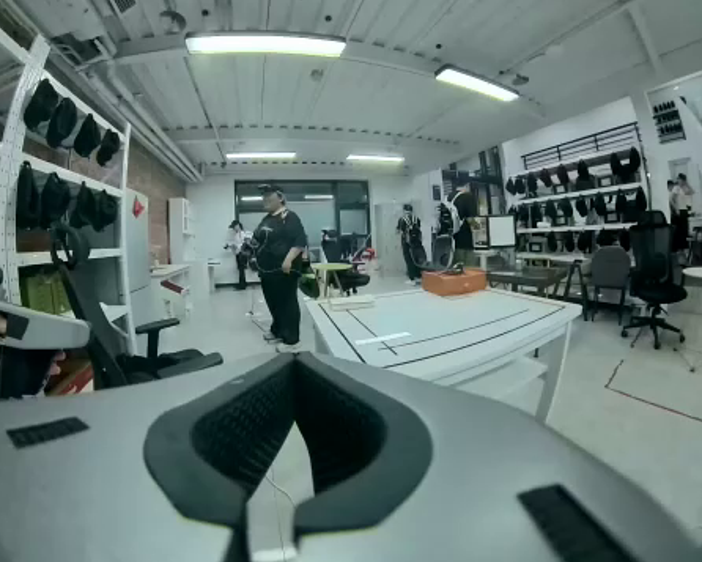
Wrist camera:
- shallower of point 159,90 and point 199,230: point 159,90
- point 392,251 z distance from camera: 5.1 metres
- point 192,40 → point 159,90 length: 1.4 metres
- point 247,332 range from camera: 2.6 metres
